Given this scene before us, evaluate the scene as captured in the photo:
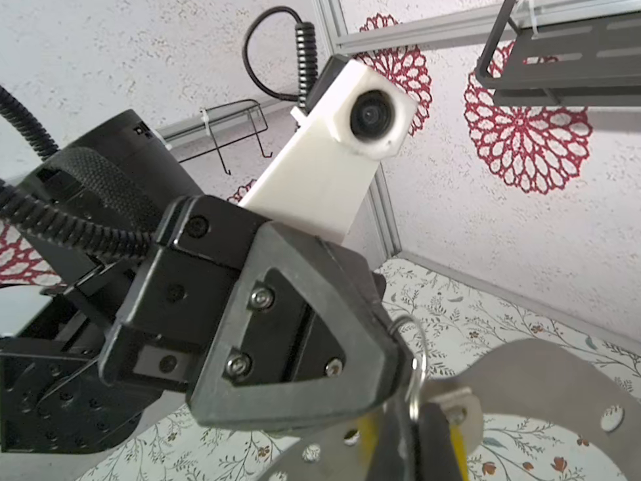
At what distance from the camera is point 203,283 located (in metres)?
0.174

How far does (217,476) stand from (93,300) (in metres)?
0.459

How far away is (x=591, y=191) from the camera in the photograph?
520mm

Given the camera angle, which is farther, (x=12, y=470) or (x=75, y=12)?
(x=12, y=470)

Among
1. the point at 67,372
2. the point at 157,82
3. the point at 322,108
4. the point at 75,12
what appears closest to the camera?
the point at 322,108

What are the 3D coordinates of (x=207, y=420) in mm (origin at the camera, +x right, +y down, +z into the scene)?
(-33, 53, 161)

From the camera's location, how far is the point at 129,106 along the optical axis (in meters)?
0.714

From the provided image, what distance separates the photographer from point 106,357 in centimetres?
17.2

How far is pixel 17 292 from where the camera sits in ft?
0.935

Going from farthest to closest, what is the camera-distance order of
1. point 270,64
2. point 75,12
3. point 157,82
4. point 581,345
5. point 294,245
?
point 270,64 > point 157,82 > point 75,12 > point 581,345 > point 294,245

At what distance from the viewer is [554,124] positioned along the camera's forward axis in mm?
523

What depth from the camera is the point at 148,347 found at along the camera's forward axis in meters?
0.176

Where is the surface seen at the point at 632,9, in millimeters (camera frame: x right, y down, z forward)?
(300, -208, 352)

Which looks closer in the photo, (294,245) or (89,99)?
(294,245)

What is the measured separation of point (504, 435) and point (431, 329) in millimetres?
212

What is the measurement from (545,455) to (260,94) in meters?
0.651

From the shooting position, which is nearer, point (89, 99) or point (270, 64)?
point (89, 99)

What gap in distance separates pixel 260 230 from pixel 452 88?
572 mm

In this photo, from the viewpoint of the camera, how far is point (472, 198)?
0.717 meters

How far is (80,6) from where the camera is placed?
0.657 metres

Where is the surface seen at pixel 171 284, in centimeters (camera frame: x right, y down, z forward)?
(-4.9, 1.3, 17.2)

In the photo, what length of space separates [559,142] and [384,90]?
0.461 m
